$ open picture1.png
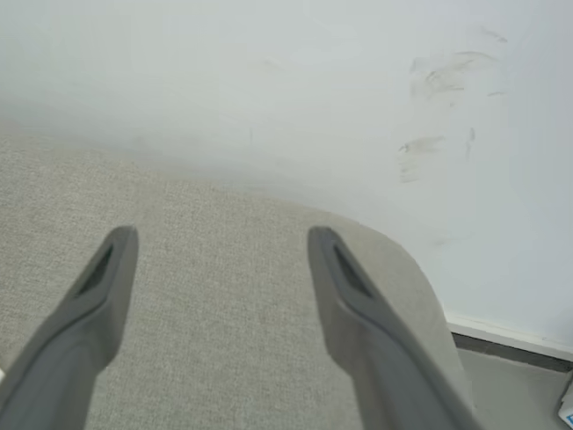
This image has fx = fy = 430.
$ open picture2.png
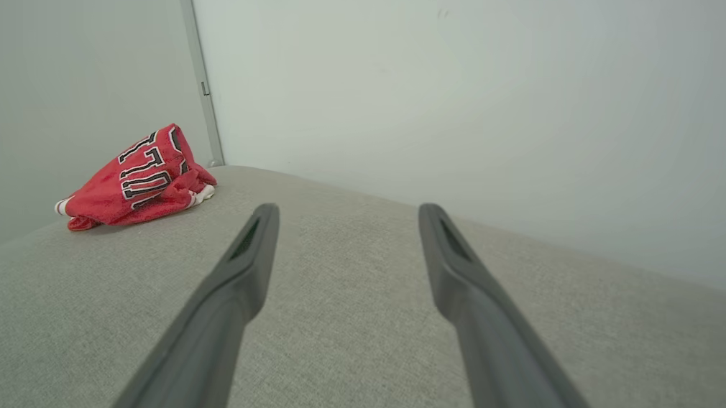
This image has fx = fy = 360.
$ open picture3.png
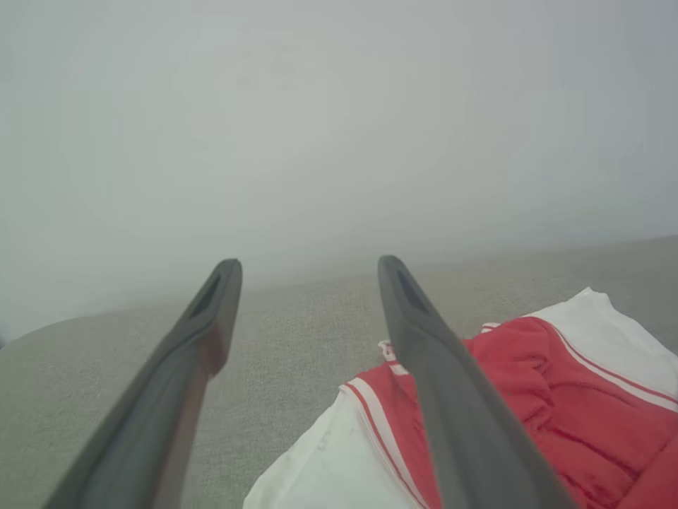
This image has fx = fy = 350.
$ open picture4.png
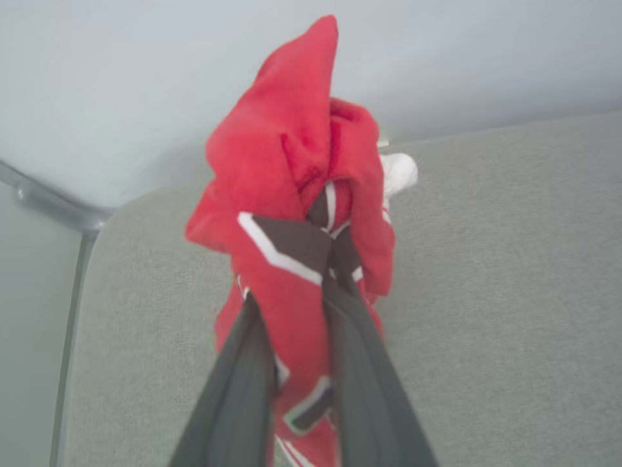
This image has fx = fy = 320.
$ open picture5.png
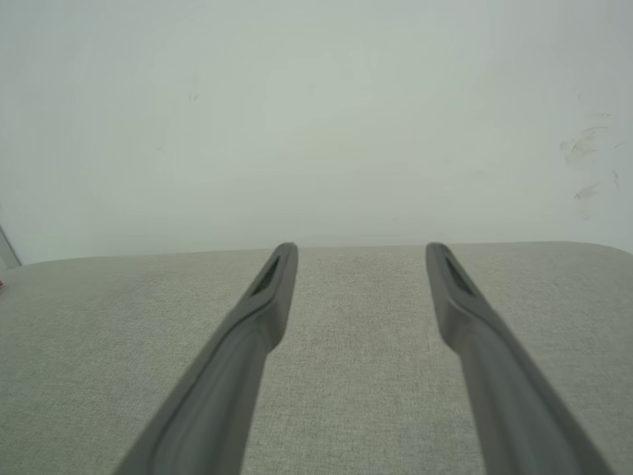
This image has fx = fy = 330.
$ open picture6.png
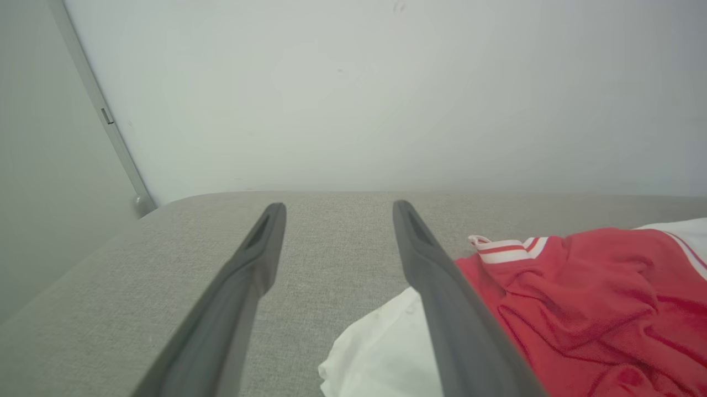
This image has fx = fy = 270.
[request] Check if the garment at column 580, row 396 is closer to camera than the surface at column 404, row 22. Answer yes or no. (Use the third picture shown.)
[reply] Yes.
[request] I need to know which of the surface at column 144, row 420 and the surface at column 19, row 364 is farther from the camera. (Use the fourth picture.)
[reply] the surface at column 19, row 364
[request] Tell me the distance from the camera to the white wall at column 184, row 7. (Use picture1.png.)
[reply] About 45.1 cm.
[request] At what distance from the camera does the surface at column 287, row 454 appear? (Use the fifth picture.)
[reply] Depth: 22.3 cm.
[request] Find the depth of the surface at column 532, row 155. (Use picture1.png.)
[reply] Roughly 57.8 cm.
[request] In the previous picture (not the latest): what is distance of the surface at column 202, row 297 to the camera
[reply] Roughly 41.8 cm from the viewpoint.
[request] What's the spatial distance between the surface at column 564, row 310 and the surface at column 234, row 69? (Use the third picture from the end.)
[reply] My estimate is 46.6 cm.
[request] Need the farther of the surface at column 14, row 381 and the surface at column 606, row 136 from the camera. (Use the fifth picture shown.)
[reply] The surface at column 606, row 136 is further.
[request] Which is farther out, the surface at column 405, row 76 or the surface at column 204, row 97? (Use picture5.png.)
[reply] I'd go with the surface at column 204, row 97.
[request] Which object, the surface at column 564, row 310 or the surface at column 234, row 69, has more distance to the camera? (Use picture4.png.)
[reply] The surface at column 234, row 69, it's more distant.
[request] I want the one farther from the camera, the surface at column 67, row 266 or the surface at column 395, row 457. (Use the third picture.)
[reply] The surface at column 67, row 266.
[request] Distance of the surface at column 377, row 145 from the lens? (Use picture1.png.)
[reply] Its depth is about 56.7 cm.
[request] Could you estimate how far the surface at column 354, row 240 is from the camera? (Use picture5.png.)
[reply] Depth: 70.5 cm.
